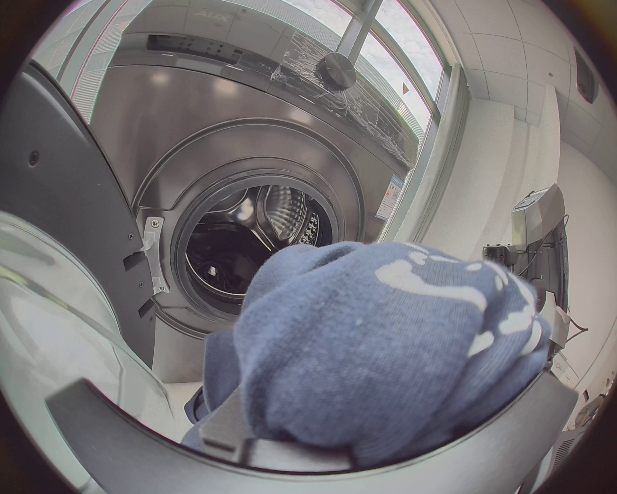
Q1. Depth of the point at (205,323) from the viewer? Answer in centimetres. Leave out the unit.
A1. 30

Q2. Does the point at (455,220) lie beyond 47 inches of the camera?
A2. Yes

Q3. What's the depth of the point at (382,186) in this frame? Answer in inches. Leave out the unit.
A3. 13

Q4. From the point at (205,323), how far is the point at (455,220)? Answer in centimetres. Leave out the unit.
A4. 263

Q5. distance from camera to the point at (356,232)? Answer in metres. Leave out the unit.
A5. 0.37

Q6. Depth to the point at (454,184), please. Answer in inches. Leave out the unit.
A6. 67

